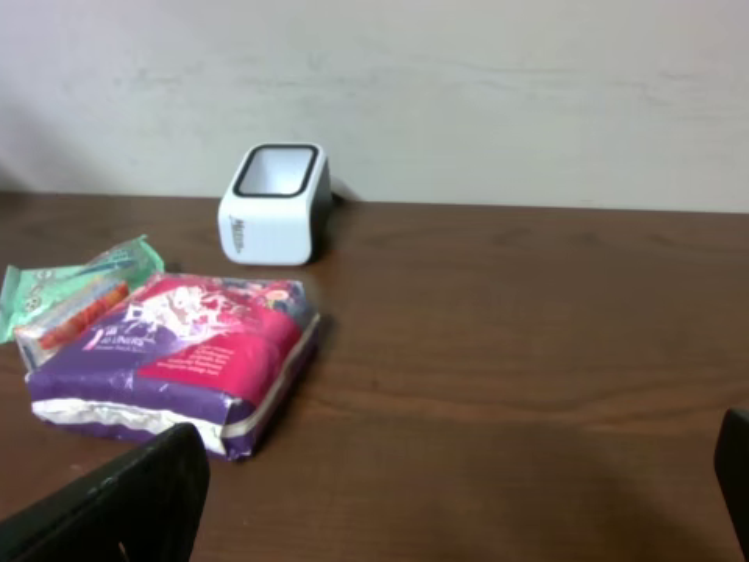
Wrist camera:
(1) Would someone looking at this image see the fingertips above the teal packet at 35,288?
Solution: No.
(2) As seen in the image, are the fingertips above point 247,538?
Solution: Yes.
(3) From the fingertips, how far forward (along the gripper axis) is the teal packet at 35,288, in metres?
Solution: Approx. 0.281 m.
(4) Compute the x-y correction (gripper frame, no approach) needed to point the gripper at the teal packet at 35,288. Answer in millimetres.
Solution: It's 329 mm to the left and 99 mm down.
